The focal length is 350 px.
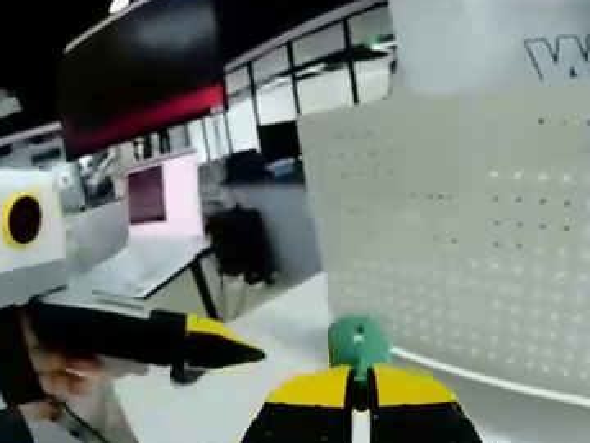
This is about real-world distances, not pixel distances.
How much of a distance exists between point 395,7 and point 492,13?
83.5 cm

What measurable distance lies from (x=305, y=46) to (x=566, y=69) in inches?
133.45

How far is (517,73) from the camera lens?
211.2cm

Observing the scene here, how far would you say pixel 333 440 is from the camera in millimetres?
65

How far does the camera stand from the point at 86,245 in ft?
12.11

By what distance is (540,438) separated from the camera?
25.9 centimetres

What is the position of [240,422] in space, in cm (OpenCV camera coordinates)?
(-8.8, 27.7, 42.3)

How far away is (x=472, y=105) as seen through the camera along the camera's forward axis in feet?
0.98

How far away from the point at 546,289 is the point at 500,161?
147mm

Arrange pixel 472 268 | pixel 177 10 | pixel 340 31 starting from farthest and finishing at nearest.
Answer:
1. pixel 340 31
2. pixel 177 10
3. pixel 472 268

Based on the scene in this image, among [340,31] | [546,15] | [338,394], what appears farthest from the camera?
[340,31]

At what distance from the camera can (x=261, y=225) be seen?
9.509 feet

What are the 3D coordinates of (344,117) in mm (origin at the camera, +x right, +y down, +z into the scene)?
(63, -136, 437)

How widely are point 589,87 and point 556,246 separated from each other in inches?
6.27

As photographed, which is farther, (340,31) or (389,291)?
(340,31)

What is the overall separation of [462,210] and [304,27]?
4619mm

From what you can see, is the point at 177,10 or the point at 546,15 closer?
the point at 177,10

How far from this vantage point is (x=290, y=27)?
4.21 meters

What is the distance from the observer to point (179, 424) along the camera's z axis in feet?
1.41

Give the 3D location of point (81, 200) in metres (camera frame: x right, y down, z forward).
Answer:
(-3.322, -0.260, 4.606)

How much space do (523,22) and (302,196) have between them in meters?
2.21

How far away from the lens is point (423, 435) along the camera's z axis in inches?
2.47

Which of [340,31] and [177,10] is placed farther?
[340,31]
